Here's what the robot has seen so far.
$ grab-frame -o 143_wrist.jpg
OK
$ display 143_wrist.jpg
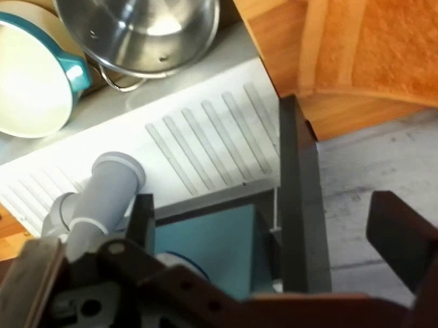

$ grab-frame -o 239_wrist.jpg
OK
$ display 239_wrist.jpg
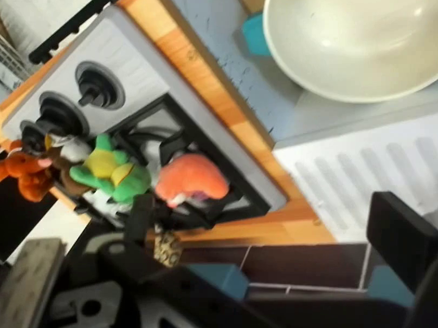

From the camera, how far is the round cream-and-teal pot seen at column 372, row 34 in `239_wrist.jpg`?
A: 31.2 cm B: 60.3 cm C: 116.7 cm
A
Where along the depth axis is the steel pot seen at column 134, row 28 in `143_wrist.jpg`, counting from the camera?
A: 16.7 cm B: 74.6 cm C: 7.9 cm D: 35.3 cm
D
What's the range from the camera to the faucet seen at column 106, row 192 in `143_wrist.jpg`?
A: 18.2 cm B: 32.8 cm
B
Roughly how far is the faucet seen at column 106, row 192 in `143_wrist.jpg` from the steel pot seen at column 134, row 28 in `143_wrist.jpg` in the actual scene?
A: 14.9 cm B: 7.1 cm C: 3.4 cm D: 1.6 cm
A
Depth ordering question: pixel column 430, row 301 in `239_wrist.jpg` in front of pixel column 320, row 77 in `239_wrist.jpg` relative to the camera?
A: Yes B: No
A
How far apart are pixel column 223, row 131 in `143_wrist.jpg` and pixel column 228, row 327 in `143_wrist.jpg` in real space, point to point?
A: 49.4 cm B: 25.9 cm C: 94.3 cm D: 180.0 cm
B
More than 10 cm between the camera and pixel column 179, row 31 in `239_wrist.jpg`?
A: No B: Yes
B
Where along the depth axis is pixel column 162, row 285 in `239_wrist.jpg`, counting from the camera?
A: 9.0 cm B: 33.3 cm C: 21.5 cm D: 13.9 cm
A
